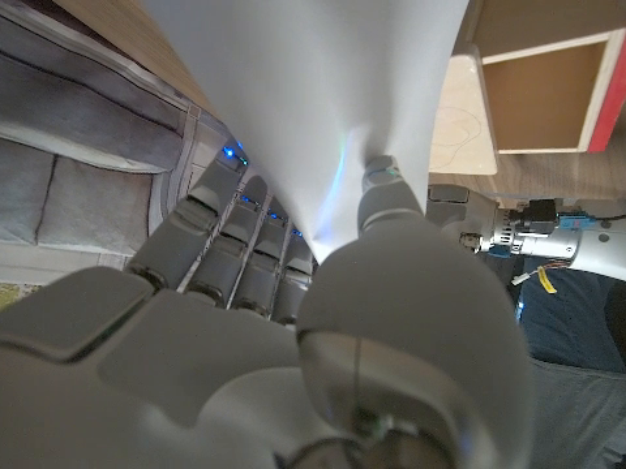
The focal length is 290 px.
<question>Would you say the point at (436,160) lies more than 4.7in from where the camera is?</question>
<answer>Yes</answer>
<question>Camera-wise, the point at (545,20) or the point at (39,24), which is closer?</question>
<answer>point at (545,20)</answer>
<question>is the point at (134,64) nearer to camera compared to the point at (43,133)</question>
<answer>No</answer>
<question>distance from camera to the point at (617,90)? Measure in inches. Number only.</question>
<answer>7.5</answer>
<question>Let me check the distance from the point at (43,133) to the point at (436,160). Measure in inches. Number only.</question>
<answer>23.5</answer>
